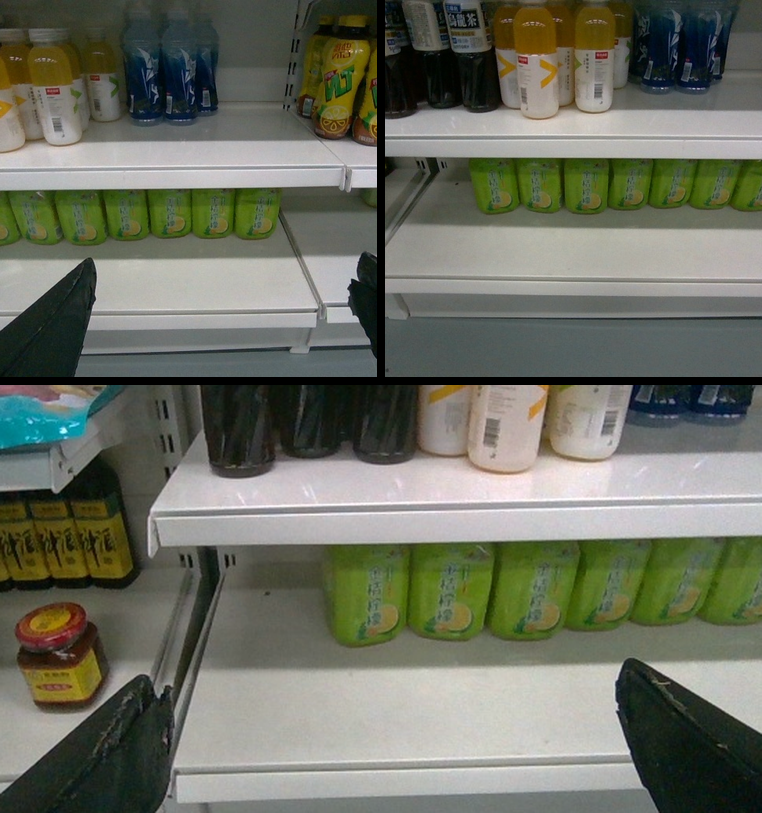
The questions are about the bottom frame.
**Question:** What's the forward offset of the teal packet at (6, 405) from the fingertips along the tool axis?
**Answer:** 355 mm

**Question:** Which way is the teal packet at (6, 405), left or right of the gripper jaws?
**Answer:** left

